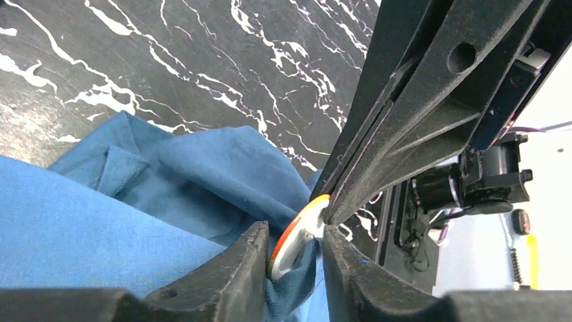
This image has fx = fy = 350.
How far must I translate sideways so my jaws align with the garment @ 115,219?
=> I'd say 8.0 centimetres left.
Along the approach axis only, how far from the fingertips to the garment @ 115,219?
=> That'd be 0.6 centimetres.
